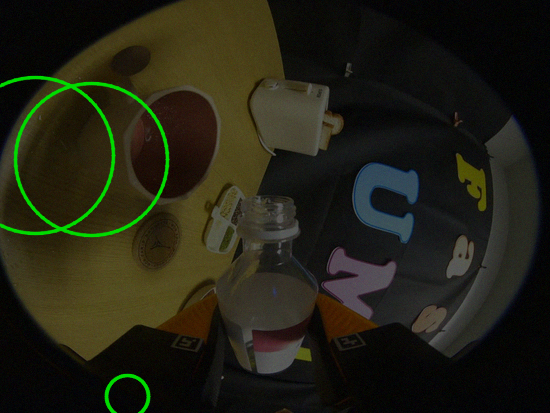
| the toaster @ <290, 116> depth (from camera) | 0.344 meters. |
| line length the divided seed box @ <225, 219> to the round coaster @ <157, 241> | 0.168 meters. |
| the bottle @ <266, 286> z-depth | 0.091 meters. |
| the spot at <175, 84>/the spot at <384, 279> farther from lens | The spot at <384, 279>. |
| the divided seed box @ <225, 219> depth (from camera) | 0.363 meters. |
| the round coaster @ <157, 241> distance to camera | 0.206 meters. |
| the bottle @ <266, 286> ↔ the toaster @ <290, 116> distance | 0.364 meters. |
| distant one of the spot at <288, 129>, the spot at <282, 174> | The spot at <282, 174>. |
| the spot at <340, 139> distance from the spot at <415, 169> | 0.371 meters. |
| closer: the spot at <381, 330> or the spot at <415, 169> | The spot at <381, 330>. |
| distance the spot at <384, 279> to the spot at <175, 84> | 0.839 meters. |
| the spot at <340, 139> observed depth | 0.684 meters. |
